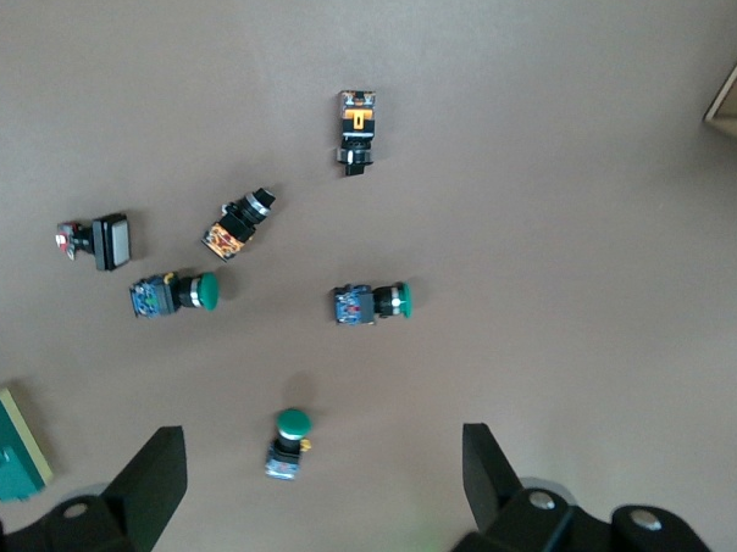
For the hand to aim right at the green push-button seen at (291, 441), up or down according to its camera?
down
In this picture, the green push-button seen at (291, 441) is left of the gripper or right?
left
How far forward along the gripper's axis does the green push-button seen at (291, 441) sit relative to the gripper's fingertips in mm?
~343 millimetres
